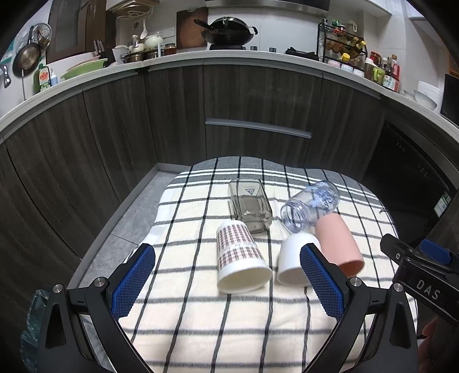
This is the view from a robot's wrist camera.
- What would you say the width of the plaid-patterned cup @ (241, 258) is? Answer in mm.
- The plaid-patterned cup @ (241, 258): about 60 millimetres.
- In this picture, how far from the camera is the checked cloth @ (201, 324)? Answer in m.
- Somewhere near 0.190 metres.
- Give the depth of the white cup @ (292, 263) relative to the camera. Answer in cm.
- Roughly 20.1 centimetres from the viewpoint.
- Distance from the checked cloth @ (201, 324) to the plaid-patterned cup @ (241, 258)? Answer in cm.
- Straight line: 11.2 centimetres.
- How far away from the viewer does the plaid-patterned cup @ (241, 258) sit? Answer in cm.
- I'd say 20.3 centimetres.
